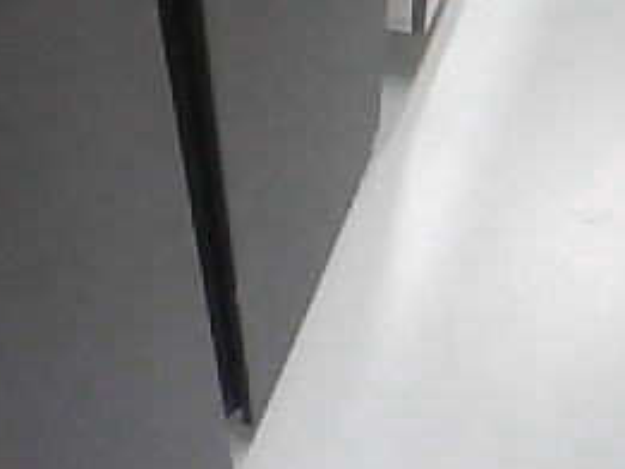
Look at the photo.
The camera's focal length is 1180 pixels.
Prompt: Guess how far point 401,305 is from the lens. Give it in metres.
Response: roughly 1.451 metres

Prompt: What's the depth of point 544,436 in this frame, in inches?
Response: roughly 53.1 inches

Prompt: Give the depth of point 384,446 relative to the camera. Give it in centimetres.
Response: roughly 134.9 centimetres

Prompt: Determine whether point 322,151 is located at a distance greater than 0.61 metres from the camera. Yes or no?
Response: yes

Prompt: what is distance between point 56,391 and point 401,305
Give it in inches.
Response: roughly 30.1 inches

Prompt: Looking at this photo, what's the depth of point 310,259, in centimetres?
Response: roughly 138.0 centimetres

